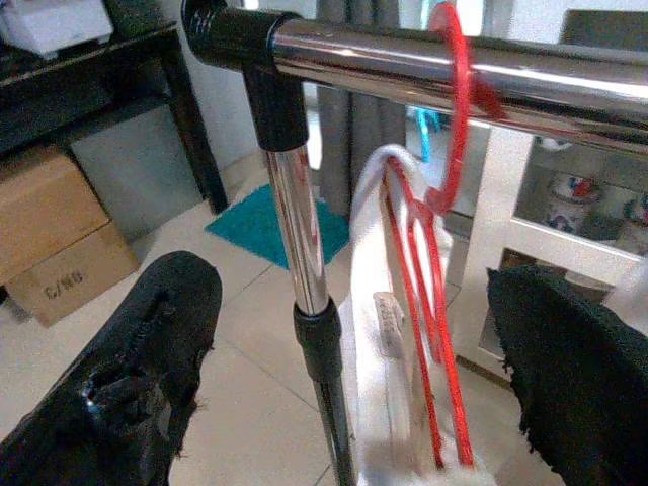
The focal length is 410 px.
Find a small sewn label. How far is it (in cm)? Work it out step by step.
Position in the image: (388, 309)
Endpoints: (386, 291), (395, 358)
Size in the image = √((395 - 386)² + (358 - 291)²) = 68 px
Actual size ≈ 3.9 cm
Depth = focal length · actual size / size in the image = 410 · 3.9 / 68 = 23.5 cm
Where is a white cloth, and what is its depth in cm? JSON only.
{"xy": [388, 372], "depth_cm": 23.0}
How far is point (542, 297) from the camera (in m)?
0.08
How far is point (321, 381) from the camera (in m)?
0.31
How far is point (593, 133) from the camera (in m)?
0.11
